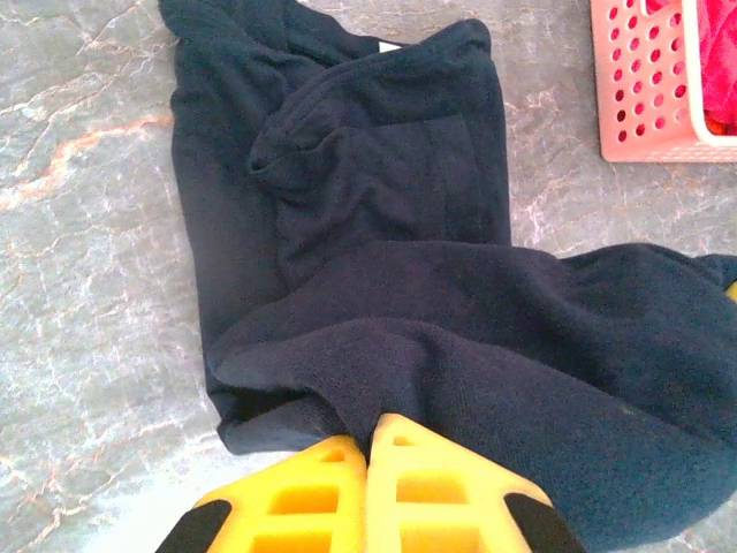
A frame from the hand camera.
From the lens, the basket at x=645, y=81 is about 30.8 cm away.
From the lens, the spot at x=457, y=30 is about 27.2 cm away.
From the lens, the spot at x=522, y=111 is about 32.8 cm away.
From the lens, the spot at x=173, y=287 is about 25.0 cm away.
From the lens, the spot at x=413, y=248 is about 23.1 cm away.
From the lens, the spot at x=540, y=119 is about 33.4 cm away.
